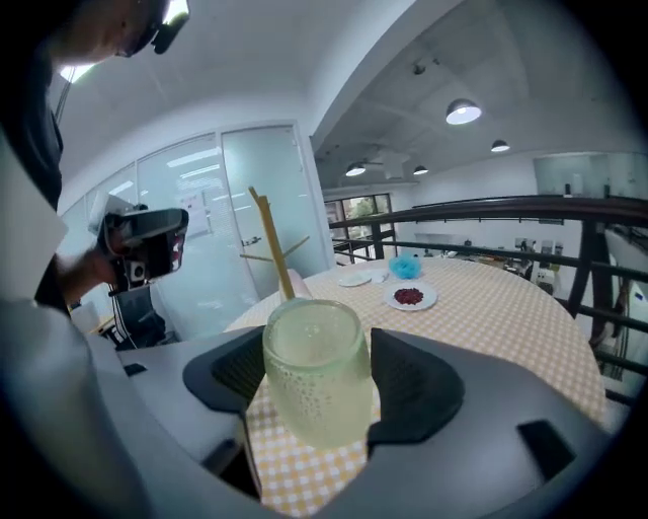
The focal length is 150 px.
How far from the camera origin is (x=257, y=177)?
5.186 ft

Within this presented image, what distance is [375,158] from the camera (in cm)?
403.1

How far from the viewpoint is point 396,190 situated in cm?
641.3

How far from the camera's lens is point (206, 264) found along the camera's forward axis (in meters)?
1.481

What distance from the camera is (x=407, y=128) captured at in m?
3.279

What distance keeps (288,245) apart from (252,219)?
1.693 ft

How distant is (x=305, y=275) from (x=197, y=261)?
1.294m

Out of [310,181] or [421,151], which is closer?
[310,181]

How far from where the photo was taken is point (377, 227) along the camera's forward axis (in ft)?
4.269

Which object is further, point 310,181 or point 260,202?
point 310,181

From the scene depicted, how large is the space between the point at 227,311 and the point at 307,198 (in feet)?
5.579

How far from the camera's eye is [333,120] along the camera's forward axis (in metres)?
1.388

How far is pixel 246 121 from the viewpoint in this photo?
1.387m

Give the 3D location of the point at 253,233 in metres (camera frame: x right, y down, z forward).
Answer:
(-0.767, -0.247, 1.660)

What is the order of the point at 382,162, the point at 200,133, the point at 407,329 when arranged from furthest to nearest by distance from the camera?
the point at 382,162, the point at 200,133, the point at 407,329

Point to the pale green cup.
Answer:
[316,381]

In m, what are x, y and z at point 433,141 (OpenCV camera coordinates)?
(3.794, -3.816, 3.711)

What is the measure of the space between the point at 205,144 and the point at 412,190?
25.913 feet
